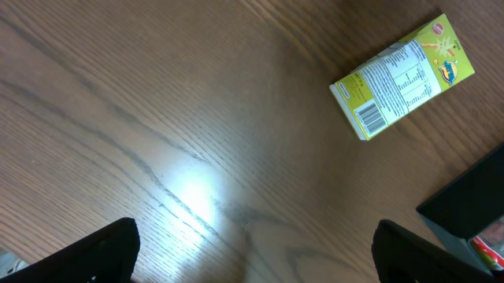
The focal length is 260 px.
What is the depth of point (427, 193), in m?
0.341
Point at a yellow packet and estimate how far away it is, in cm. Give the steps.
Location: (422, 65)
Edges: (346, 114), (459, 42)
Apparent size = sqrt((459 - 346)**2 + (114 - 42)**2) = 134 px
Actual size ~ 15.1 cm
Distance from the camera = focal length * actual size / apparent size = 260 * 15.1 / 134 = 29.3 cm
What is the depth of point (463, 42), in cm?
31.6
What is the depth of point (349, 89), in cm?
29.2
